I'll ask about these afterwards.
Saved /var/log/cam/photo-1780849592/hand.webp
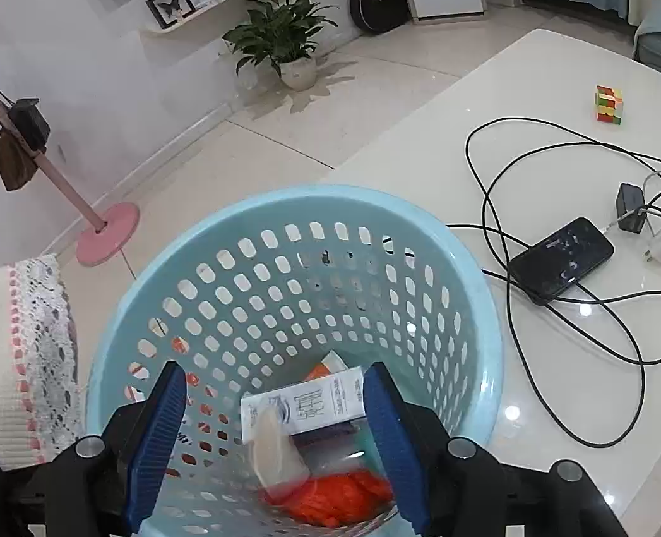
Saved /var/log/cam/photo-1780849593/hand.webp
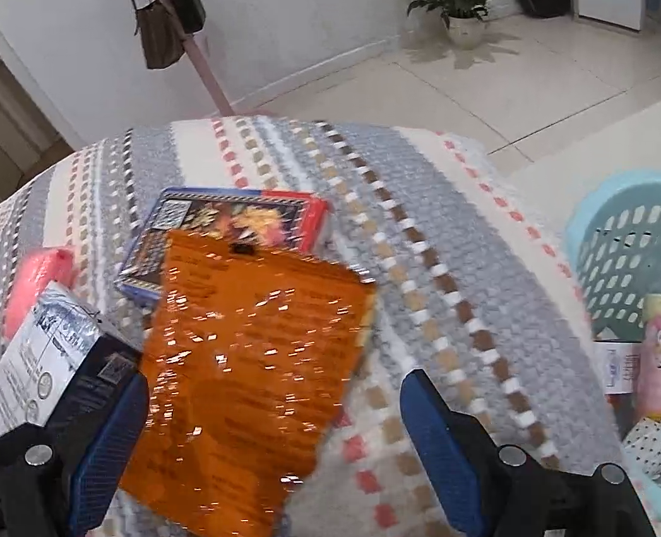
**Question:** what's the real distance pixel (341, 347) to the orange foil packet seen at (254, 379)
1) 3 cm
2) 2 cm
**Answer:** 1)

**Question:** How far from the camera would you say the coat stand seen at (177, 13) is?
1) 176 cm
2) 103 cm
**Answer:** 2)

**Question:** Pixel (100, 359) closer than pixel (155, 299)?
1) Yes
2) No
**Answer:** 1)

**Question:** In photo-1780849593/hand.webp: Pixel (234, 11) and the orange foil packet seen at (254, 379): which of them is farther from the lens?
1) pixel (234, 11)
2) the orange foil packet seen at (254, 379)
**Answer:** 1)

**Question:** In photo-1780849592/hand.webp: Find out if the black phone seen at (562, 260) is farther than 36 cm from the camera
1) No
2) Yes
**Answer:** 2)

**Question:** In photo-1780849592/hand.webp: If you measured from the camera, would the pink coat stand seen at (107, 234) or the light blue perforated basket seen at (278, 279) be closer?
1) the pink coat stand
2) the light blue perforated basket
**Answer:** 2)

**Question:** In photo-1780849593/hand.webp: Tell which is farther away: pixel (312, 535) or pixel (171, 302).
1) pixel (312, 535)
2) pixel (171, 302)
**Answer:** 2)

